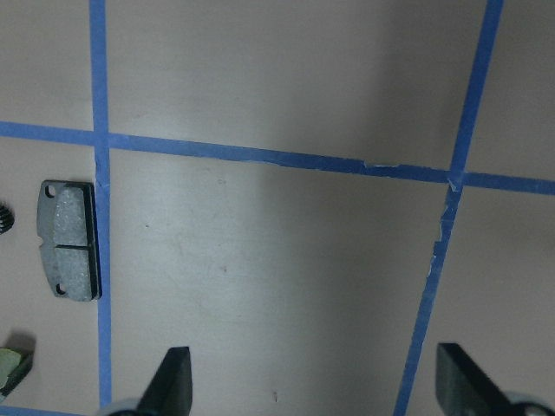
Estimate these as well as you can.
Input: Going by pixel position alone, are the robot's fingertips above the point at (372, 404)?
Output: Yes
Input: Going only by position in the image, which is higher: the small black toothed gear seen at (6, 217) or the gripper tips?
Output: The small black toothed gear seen at (6, 217)
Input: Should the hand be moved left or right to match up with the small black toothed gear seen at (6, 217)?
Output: Left
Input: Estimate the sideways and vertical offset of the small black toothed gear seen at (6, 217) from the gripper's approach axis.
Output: 8.1 in to the left, 1.5 in up
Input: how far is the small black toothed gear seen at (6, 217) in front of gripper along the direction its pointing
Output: 4.9 in
